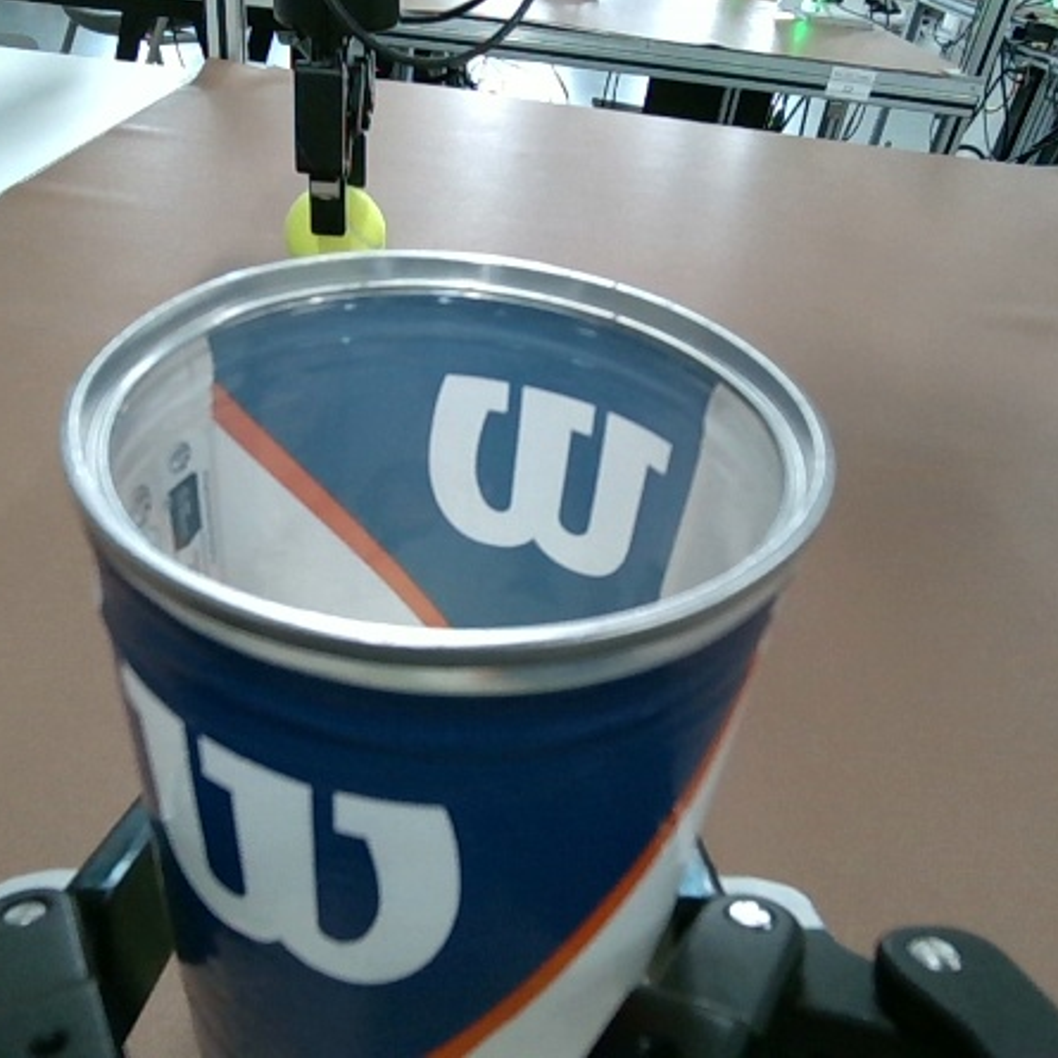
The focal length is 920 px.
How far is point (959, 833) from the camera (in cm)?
30.1
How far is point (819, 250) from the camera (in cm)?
77.0
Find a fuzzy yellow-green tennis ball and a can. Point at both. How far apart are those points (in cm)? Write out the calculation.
Fuzzy yellow-green tennis ball: pixel (364, 219), depth ~ 59.1 cm
Can: pixel (450, 524), depth ~ 14.7 cm
Difference in the image plane ~ 19.4 cm
Depth difference = 59.1 - 14.7 = 44.4 cm
Straight-line distance = sqrt(difference in the image plane**2 + depth difference**2) = sqrt(19.4**2 + 44.4**2) = 48.5 cm
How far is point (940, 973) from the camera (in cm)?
9.9
